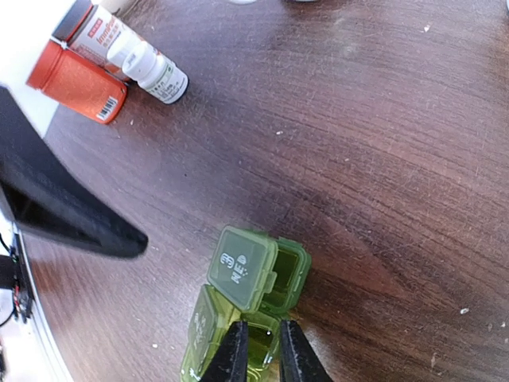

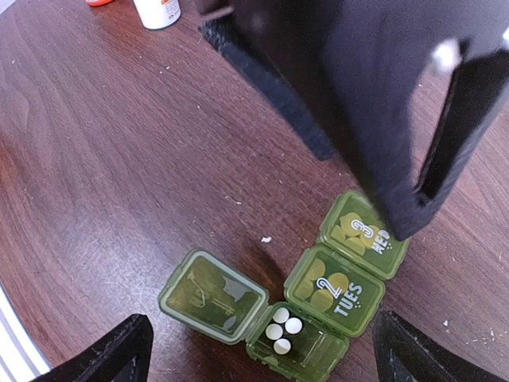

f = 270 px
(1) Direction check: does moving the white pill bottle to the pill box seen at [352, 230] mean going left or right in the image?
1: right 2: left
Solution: 1
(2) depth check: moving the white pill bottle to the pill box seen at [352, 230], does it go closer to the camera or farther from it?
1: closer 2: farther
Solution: 1
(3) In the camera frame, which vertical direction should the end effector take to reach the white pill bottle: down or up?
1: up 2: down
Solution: 1
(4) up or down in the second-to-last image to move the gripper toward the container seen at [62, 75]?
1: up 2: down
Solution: 1
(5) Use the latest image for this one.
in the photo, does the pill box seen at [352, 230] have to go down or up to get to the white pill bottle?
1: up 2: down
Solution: 1
